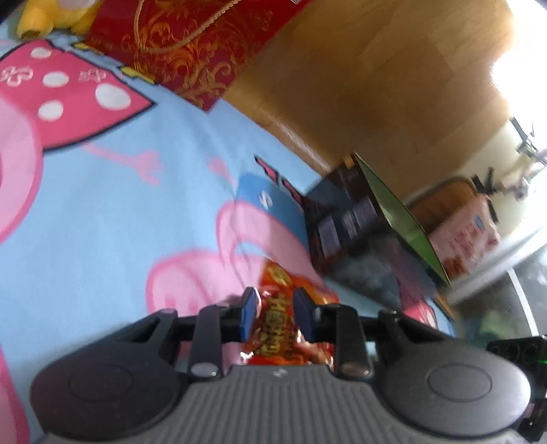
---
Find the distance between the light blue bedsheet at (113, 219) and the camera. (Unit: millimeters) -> 127
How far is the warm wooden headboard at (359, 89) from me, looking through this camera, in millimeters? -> 347
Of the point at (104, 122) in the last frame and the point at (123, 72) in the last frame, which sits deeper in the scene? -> point at (123, 72) in the last frame
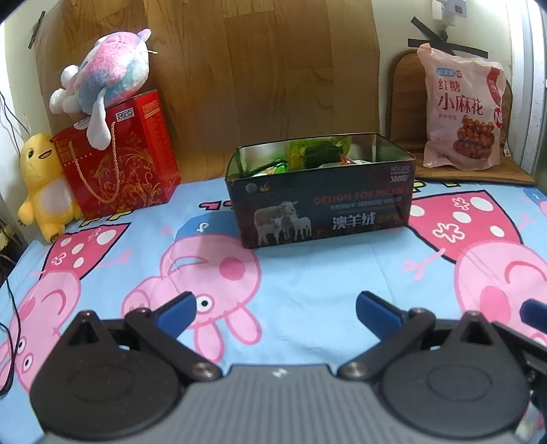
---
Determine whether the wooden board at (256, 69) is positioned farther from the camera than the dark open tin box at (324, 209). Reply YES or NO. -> YES
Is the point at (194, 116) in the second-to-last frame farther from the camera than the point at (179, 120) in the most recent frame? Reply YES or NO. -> NO
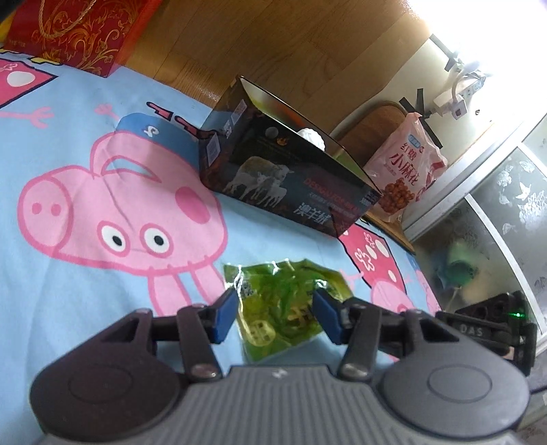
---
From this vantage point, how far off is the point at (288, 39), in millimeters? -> 335
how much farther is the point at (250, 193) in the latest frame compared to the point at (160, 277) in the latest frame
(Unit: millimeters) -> 102
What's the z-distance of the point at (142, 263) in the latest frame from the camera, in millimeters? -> 136
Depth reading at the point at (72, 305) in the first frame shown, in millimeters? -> 88
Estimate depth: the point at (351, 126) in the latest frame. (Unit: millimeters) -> 502
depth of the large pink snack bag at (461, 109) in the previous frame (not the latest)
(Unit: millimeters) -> 325
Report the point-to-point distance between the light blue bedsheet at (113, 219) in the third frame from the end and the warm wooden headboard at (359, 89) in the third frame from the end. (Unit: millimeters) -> 387
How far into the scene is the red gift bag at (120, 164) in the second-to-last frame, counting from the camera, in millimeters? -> 370
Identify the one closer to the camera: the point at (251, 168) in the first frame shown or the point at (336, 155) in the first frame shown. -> point at (251, 168) in the first frame shown
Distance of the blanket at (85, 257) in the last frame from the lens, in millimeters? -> 110
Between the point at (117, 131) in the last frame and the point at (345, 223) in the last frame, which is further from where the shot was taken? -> point at (345, 223) in the last frame
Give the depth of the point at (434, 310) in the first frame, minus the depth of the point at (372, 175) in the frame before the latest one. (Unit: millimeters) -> 236
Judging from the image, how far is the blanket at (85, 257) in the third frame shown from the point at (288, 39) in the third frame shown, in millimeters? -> 424
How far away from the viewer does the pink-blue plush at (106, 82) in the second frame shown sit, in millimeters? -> 261
